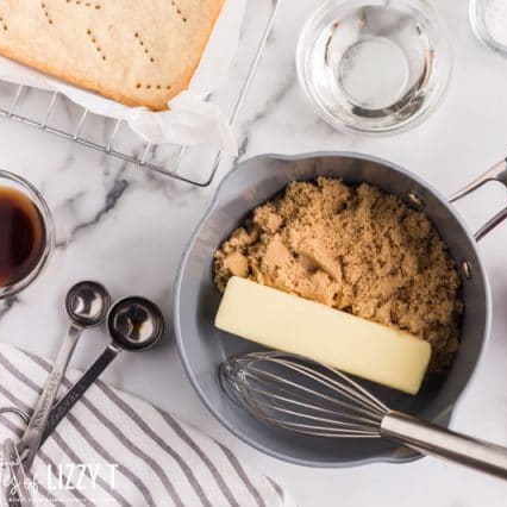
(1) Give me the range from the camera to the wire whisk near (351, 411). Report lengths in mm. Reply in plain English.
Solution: It's about 688 mm away.
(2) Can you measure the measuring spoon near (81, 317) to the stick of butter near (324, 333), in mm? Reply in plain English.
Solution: Approximately 152 mm.
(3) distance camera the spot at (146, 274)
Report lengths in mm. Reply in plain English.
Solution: 728 mm or so.
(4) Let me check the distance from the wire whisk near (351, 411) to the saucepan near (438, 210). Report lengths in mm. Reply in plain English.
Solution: Around 126 mm.
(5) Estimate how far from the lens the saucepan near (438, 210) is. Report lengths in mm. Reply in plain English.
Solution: Estimated at 657 mm.
